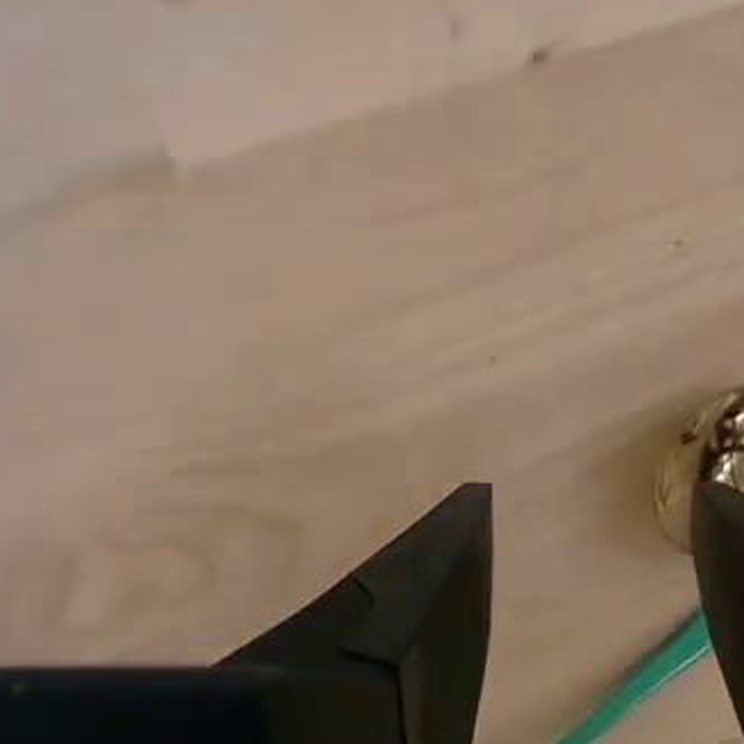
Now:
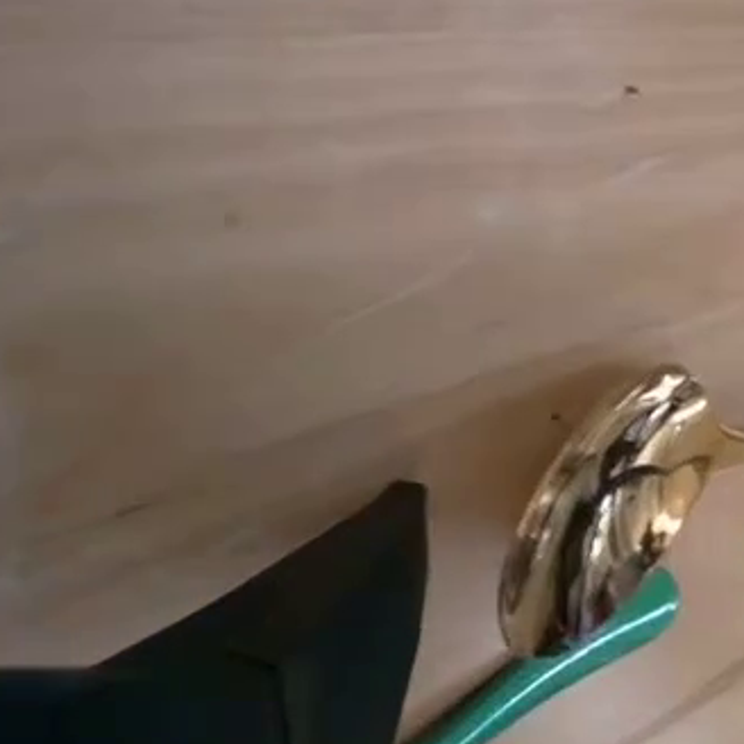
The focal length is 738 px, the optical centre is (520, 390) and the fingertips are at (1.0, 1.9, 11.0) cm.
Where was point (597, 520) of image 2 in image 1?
[716, 477]
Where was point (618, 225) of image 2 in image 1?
[691, 315]
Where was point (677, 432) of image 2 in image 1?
out of view
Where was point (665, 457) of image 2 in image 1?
out of view
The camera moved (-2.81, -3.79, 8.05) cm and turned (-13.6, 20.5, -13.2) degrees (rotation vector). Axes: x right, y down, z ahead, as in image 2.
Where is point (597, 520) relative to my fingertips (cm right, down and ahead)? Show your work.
Match in image 1: (716, 477)
Lens distortion: small
Without the rotation = (716, 477) rotated by (13.6, -20.5, 13.2) degrees = (444, 312)
Parallax in y = 312 − 520 = -208 px
Pixels from centre = 312 − 390 = -78 px
Depth = (focal length × move down − pixels from centre × move ahead) / parallax = (738 × (-3.79) − (-78) × 8.05) / (-208) = (-2797.02 − (-627.9)) / (-208) = -2169.12 / (-208) = 10.4 cm
Right of the camera = (x − centre x) × depth / focal length = (597 − 520) × 10.4 / 738 = 1.1 cm
Down from the camera = (y − centre y) × depth / focal length = (520 − 390) × 10.4 / 738 = 1.8 cm
From the fingertips = (right, down, depth) − fingertips = (1.1, 1.8, 10.4) − (1.0, 1.9, 11.0) = (0.1, -0.1, -0.6) cm
Between the fingers? yes
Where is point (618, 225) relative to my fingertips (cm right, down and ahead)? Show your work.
Match in image 1: (691, 315)
Lens distortion: small
Without the rotation = (691, 315) rotated by (13.6, -20.5, 13.2) degrees = (460, 146)
Parallax in x = 460 − 618 = -158 px
Pixels from centre = 460 − 520 = -60 px
Depth = (focal length × move right − pixels from centre × move ahead) / parallax = (738 × (-2.81) − (-60) × 8.05) / (-158) = (-2073.78 − (-483)) / (-158) = -1590.78 / (-158) = 10.1 cm
Right of the camera = (x − centre x) × depth / focal length = (618 − 520) × 10.1 / 738 = 1.3 cm
Down from the camera = (y − centre y) × depth / focal length = (225 − 390) × 10.1 / 738 = -2.3 cm
From the fingertips = (right, down, depth) − fingertips = (1.3, -2.3, 10.1) − (1.0, 1.9, 11.0) = (0.3, -4.2, -0.9) cm
Between the fingers? no
